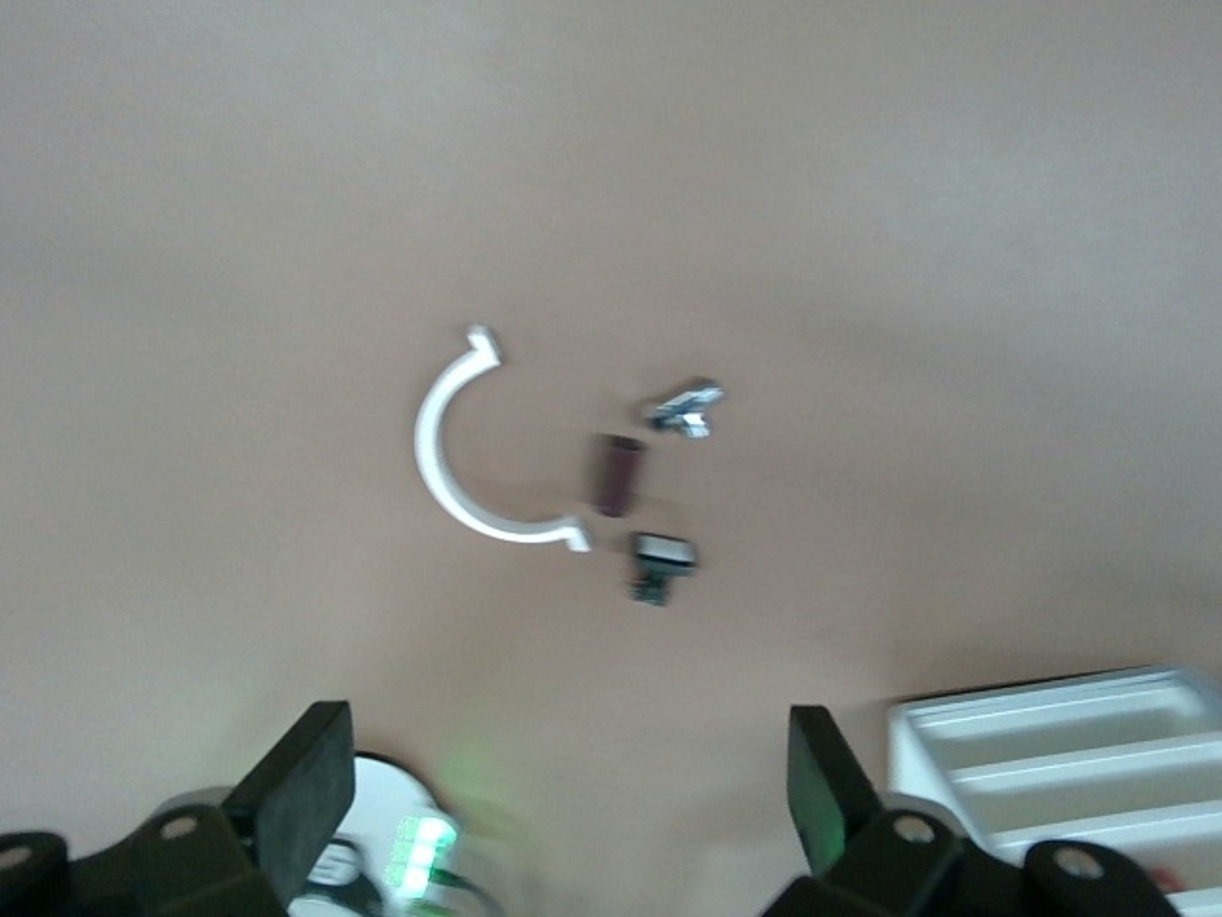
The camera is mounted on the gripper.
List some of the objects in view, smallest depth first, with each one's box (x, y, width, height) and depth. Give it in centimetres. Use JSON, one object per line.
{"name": "white curved plastic part", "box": [414, 325, 176, 227], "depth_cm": 56.1}
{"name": "silver metal clip", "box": [645, 378, 81, 61], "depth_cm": 58.4}
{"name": "dark brown cylinder", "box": [596, 436, 49, 82], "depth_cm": 59.3}
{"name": "white plastic tray", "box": [890, 669, 332, 248], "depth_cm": 64.0}

